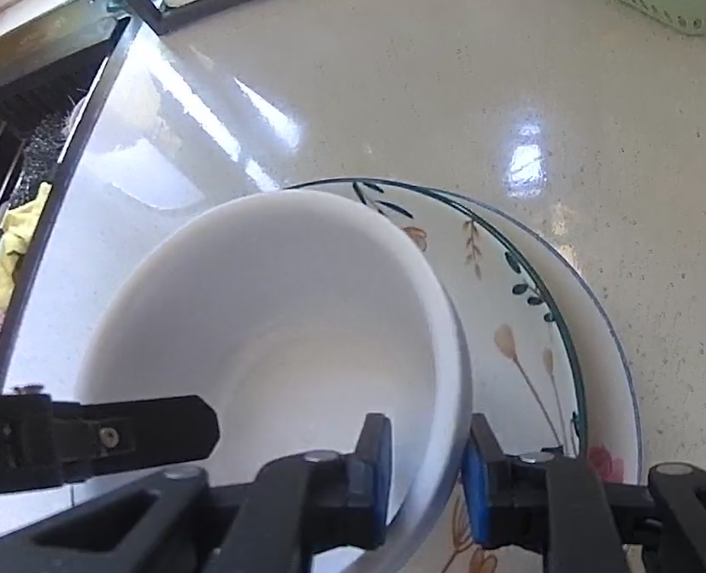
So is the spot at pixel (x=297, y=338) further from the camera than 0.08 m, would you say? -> Yep
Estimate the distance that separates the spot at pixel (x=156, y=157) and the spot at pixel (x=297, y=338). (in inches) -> 8.8 in
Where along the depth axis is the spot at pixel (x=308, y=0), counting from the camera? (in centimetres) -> 36.8 cm
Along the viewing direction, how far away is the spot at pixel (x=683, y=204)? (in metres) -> 0.219 m
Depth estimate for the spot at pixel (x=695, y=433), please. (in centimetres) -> 18.5 cm
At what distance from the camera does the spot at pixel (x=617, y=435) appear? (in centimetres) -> 16.2 cm
